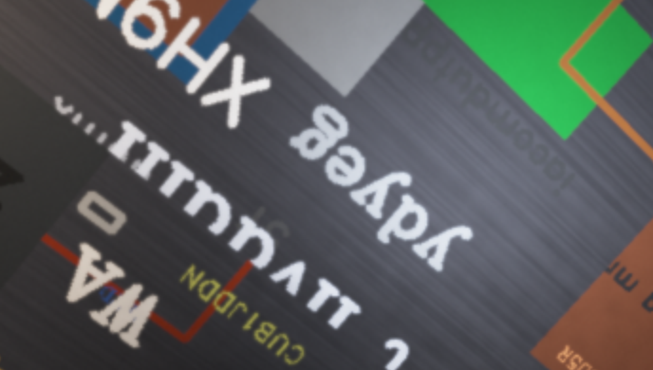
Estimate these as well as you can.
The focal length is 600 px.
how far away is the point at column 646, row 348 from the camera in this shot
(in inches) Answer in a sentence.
The depth of the point at column 646, row 348 is 6.4 in.

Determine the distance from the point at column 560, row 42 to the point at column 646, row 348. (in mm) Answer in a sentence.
A straight line from the point at column 560, row 42 to the point at column 646, row 348 would be 87 mm long.

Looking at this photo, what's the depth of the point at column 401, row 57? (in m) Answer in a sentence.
Looking through the camera, the point at column 401, row 57 is about 0.145 m away.

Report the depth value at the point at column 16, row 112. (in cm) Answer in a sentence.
The point at column 16, row 112 has a depth from the camera of 13.8 cm.

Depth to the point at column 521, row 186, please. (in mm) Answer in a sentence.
In camera coordinates, the point at column 521, row 186 has a depth of 152 mm.

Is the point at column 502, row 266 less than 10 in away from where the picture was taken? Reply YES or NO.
YES

